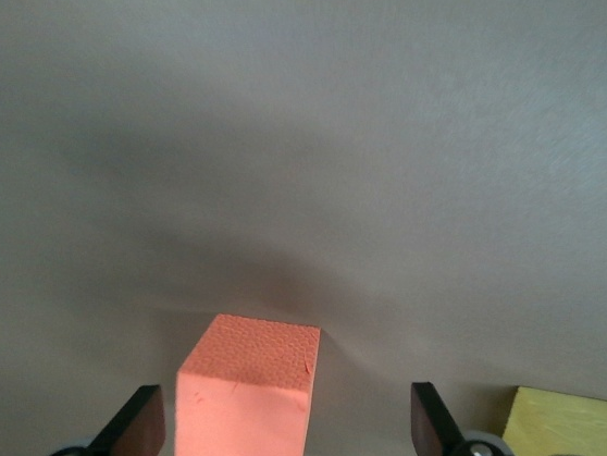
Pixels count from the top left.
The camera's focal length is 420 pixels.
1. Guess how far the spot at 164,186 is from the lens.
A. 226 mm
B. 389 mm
A. 226 mm
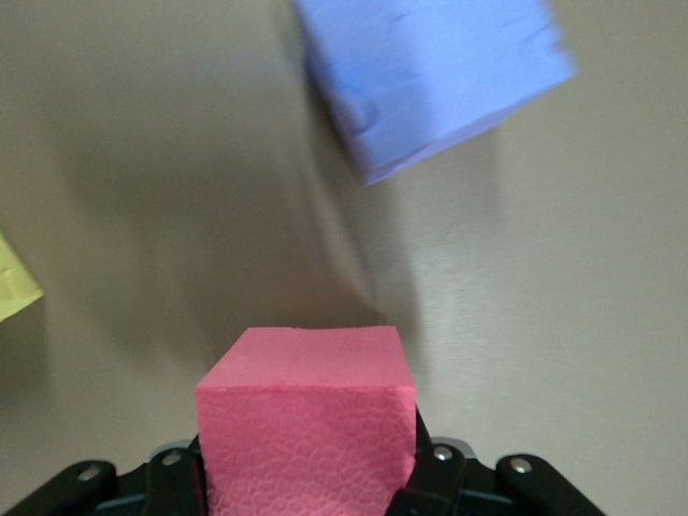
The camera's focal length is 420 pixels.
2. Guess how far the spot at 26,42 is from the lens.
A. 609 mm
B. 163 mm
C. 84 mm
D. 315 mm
B. 163 mm
